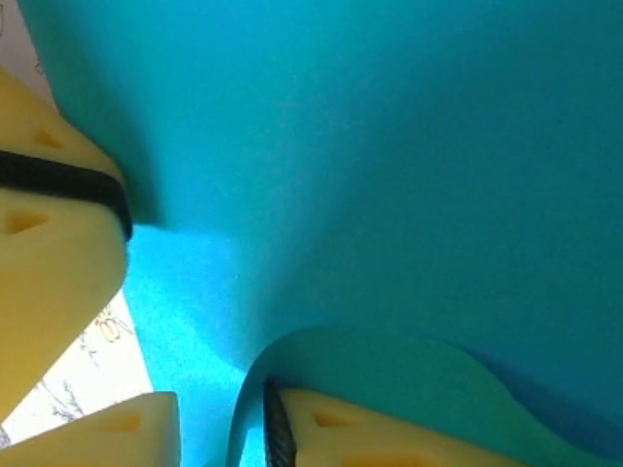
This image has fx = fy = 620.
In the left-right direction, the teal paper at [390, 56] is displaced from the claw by 1.5cm to the right.
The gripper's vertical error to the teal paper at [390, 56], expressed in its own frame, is 5.7cm up.
